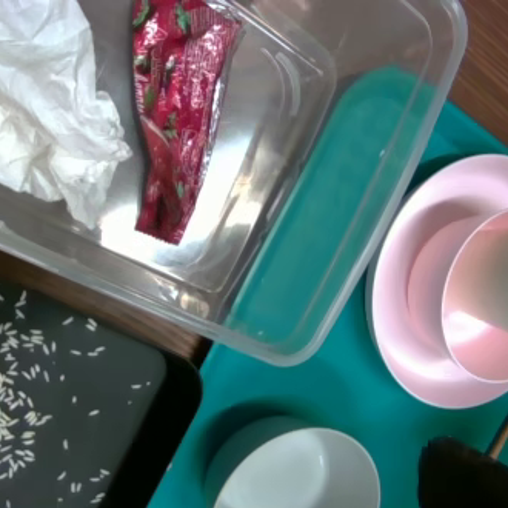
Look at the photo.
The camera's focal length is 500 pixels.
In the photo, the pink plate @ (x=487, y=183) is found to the right of the gripper.
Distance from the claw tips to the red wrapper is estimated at 227 millimetres.
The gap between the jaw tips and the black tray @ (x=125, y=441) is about 242 millimetres.
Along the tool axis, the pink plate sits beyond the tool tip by 283 millimetres.
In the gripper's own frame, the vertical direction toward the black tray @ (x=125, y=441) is down.
